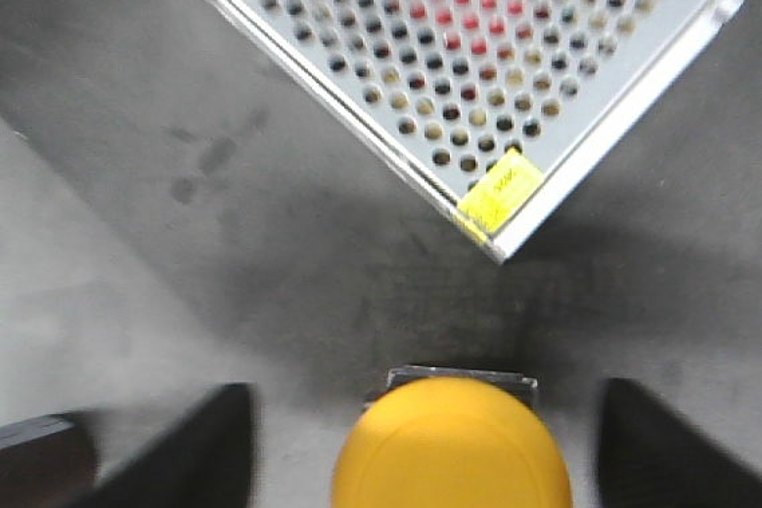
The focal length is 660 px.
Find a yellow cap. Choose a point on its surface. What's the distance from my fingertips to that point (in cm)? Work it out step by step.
Where the fingertips would meet: at (428, 429), depth ≈ 12.0 cm
Yellow cap: at (453, 492), depth ≈ 10.4 cm
Ahead = object depth − fingertip depth = 10.4 − 12.0 = -1.6 cm
Right of the fingertips ≈ 0.4 cm
Down from the fingertips ≈ 0.6 cm
Straight-line distance = √(ahead² + right² + down²) = √((-1.6)² + 0.4² + 0.6²) = 1.8 cm
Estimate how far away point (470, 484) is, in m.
0.10
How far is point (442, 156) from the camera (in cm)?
15.0
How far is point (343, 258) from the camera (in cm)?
18.6
